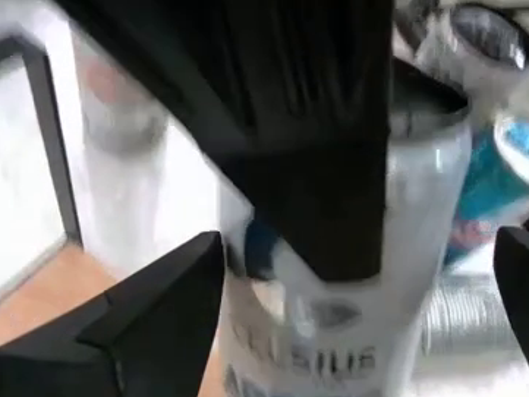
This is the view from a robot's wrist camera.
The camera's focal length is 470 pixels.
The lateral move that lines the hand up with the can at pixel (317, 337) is 10 millimeters to the left.
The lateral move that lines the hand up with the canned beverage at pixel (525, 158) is 95 millimeters to the right.
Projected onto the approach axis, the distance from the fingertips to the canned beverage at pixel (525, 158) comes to 128 millimeters.
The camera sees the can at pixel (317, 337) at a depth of 96 millimeters.
